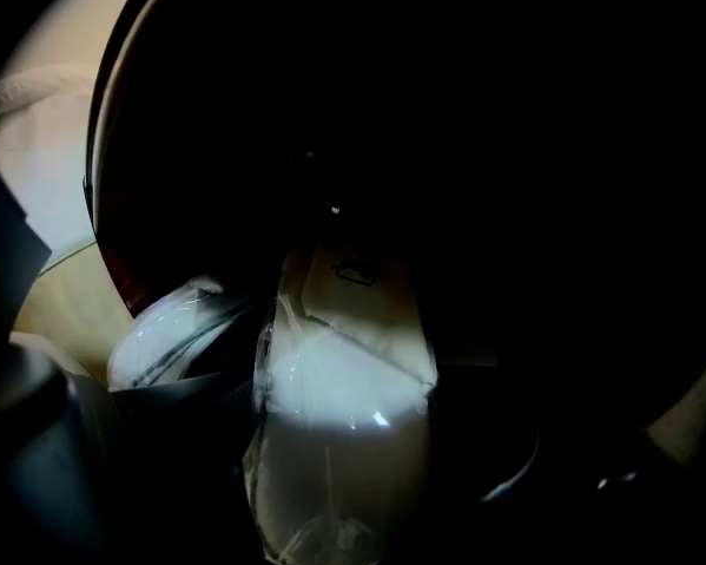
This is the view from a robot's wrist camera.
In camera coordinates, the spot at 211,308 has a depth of 164 millimeters.
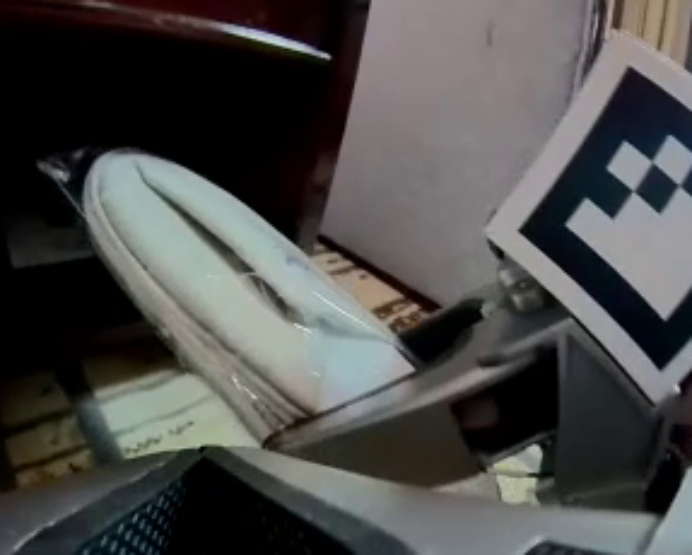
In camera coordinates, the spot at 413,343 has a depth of 220 millimeters.
